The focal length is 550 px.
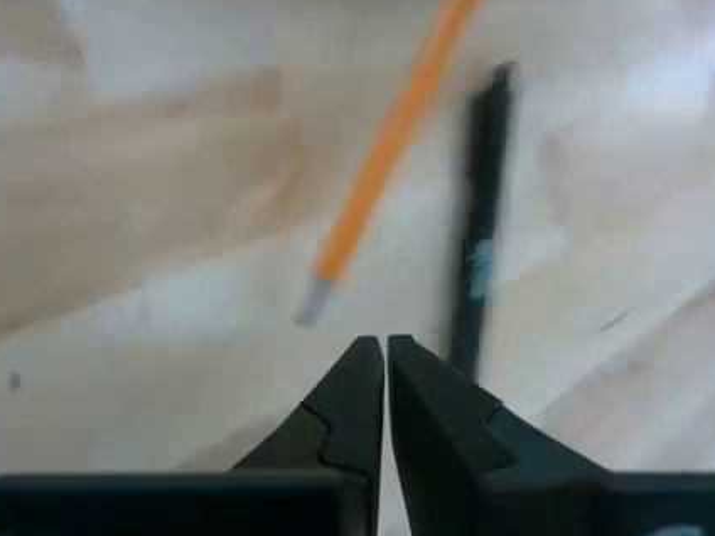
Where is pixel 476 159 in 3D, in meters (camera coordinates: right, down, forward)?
(0.041, -0.037, 0.189)

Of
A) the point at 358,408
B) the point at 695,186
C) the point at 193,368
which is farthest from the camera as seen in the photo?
the point at 695,186

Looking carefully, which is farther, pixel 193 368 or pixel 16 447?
pixel 193 368

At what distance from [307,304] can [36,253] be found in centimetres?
6.9

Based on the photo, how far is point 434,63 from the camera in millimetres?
183

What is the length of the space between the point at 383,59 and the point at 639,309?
14.9 cm

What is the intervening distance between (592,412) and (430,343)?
8.3cm

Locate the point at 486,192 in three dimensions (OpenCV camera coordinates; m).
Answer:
(0.043, -0.025, 0.185)

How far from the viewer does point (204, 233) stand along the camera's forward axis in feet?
0.460

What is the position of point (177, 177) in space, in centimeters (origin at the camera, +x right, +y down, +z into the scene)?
(-4.6, -2.3, 13.7)

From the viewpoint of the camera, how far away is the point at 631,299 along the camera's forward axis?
22.8cm

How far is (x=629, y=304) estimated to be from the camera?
22.8 centimetres

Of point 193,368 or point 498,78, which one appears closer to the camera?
point 193,368

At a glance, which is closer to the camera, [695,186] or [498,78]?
[498,78]

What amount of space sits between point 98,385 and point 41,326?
0.019 meters

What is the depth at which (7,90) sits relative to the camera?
119mm

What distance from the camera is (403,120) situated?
17.5cm

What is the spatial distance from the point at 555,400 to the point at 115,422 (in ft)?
0.495

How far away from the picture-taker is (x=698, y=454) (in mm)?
247

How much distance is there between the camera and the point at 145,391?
0.131 metres

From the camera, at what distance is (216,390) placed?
14.0 cm

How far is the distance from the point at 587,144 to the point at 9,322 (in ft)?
0.681

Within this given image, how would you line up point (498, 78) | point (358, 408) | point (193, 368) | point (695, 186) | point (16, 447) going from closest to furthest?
point (358, 408), point (16, 447), point (193, 368), point (498, 78), point (695, 186)
